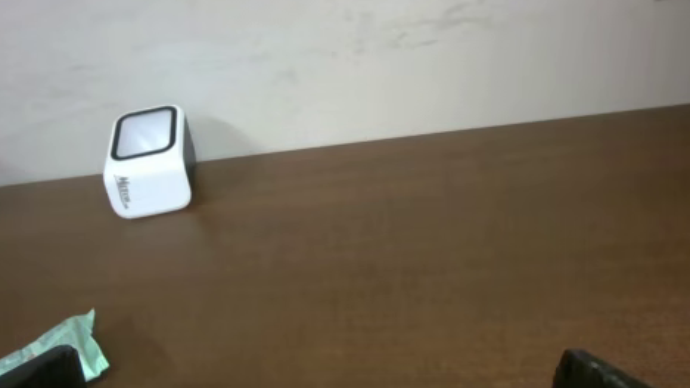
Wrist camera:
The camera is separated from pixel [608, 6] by 0.56 metres.
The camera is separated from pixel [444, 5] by 0.56 metres.
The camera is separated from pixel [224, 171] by 0.61 metres.
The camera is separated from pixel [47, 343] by 0.32 metres.
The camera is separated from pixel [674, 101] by 0.61 metres.
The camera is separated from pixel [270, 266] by 0.42 metres.
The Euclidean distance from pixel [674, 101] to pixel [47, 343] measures 0.71 metres.
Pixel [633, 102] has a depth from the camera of 0.61 metres.
